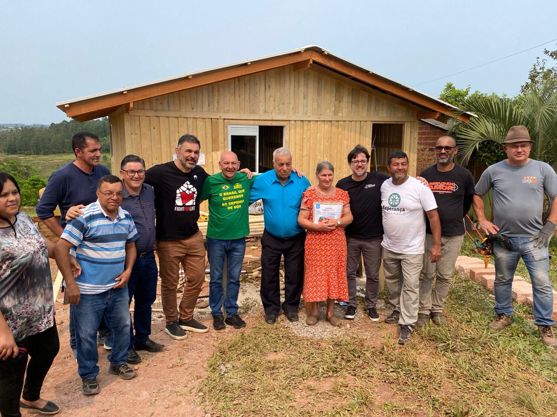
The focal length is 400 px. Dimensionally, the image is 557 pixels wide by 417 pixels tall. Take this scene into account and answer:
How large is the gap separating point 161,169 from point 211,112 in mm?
4193

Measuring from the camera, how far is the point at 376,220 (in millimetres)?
4426

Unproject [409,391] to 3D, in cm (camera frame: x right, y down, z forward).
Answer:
(108, 152, 329)

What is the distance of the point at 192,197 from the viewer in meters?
4.02

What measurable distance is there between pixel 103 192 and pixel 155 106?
15.4ft

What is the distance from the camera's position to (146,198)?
364 centimetres

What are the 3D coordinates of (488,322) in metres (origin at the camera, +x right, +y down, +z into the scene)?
(2.38, 1.29, 4.49)

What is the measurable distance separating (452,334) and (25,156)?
51.7 metres

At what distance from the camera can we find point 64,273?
2.92 m

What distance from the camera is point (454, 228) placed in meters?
4.12

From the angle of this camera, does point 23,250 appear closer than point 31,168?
Yes

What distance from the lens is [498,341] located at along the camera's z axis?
405 centimetres

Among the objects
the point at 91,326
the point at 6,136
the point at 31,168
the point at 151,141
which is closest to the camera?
the point at 91,326

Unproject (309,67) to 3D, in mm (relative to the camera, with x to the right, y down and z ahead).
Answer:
(652, -2933, 8258)

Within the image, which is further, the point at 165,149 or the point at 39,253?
the point at 165,149

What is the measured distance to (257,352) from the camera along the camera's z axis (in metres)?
3.90

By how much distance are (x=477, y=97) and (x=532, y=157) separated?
65.4 inches

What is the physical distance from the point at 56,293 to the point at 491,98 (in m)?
8.47

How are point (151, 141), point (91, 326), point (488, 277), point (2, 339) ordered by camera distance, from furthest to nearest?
point (151, 141)
point (488, 277)
point (91, 326)
point (2, 339)

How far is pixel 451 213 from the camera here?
13.5 feet

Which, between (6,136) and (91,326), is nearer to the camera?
(91,326)

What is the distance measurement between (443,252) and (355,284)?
1058 mm

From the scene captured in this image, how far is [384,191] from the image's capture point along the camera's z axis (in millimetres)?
4242
